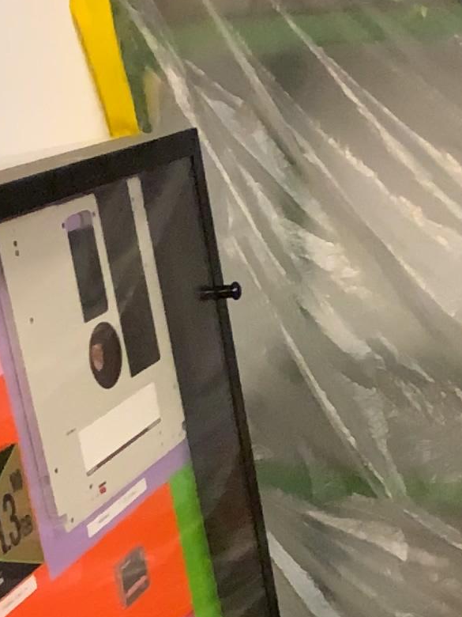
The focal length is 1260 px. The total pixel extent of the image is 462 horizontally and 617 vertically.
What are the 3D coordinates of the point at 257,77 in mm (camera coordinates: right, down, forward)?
(36, -313, 1748)

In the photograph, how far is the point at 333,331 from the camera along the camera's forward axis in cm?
182

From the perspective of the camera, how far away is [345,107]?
1.71 meters

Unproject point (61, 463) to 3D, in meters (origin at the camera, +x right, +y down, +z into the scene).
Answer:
(-0.19, 0.17, 1.39)

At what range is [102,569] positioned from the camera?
1.48 meters

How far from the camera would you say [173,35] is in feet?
5.86

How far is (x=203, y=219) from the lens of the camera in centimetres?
165

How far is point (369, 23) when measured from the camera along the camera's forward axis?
1.68 meters

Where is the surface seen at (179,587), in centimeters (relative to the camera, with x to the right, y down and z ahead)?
(-7, 37, 167)

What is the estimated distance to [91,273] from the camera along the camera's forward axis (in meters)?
1.47

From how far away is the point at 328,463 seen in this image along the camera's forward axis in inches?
74.5

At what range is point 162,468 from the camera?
1.62 meters
